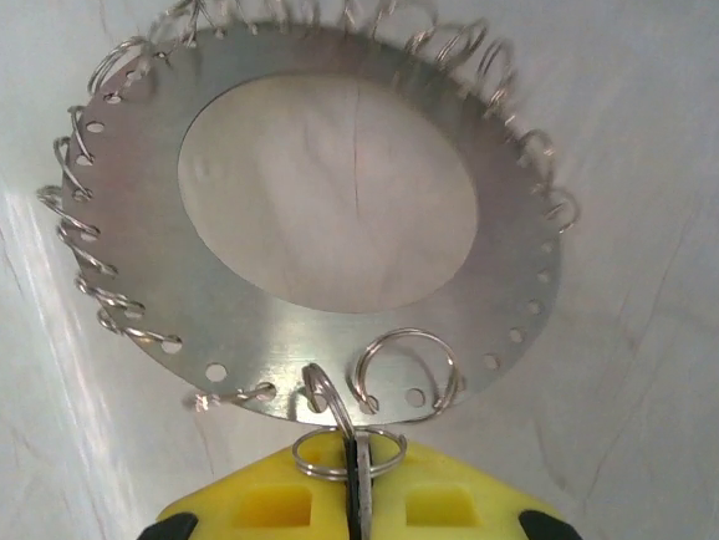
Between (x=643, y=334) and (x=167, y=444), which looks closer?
(x=167, y=444)

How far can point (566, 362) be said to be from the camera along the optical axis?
0.169 meters

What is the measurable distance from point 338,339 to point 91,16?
0.465 ft

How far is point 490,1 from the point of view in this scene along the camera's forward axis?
18.6cm

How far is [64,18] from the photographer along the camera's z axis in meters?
0.168

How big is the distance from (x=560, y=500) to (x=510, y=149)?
122 millimetres

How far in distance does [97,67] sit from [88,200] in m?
0.051

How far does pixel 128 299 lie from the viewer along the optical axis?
146 mm

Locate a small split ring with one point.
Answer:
(350, 456)

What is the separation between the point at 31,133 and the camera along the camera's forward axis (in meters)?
0.161

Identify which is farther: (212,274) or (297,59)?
(297,59)

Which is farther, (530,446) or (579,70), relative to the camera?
(579,70)

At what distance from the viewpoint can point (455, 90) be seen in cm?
17.8

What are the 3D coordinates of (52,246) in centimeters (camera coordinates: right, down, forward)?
(-10.0, -0.8, 15.6)

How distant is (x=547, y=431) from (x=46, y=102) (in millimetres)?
203

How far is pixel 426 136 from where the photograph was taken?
6.90 inches

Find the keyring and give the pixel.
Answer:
(249, 331)

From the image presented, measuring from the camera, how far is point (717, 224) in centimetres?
18.2

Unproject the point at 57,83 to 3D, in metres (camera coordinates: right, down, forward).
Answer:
(-0.103, -0.064, 0.164)
